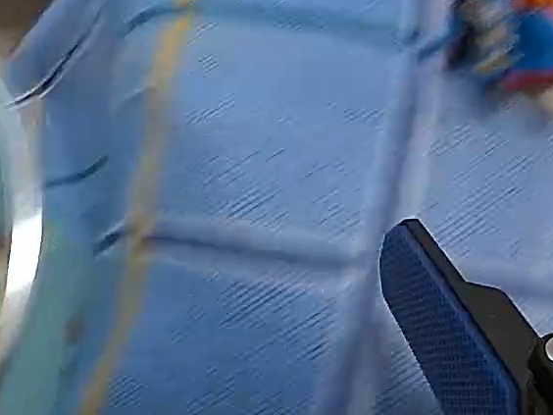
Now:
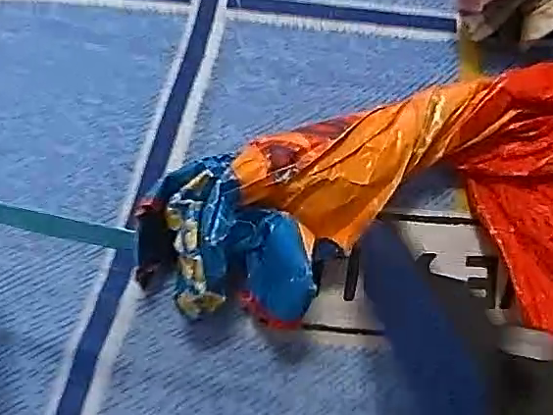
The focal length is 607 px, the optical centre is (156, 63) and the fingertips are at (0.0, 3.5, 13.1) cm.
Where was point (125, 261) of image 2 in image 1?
[420, 49]
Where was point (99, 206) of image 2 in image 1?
[390, 16]
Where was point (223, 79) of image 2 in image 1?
out of view
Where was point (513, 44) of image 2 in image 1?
out of view
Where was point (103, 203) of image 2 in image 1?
[392, 15]
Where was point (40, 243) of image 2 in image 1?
[351, 36]
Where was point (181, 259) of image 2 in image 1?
[480, 34]
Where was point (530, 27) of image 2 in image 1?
out of view
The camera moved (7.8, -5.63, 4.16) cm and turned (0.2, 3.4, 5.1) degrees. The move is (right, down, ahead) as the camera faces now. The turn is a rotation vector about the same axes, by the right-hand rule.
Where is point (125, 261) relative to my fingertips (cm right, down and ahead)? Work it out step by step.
In image 1: (420, 49)
Lens distortion: too large to triangulate
Depth: about 13.9 cm
Right of the camera: about -0.8 cm
Down from the camera: about 4.7 cm
Offset = (right, down, depth) - fingertips = (-0.8, 4.7, 13.9) - (0.0, 3.5, 13.1) = (-0.8, 1.2, 0.8) cm
Between the fingers? maybe
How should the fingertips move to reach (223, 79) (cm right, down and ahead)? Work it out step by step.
In image 1: out of view, so can't triangulate
Depth: about 16.9 cm
Right of the camera = (x - centre x) * depth / focal length = (223 - 156) * 16.9 / 607 = 1.9 cm
Down from the camera = (y - centre y) * depth / focal length = (79 - 63) * 16.9 / 607 = 0.4 cm
Offset = (right, down, depth) - fingertips = (1.9, 0.4, 16.9) - (0.0, 3.5, 13.1) = (1.9, -3.1, 3.8) cm
Between the fingers? no
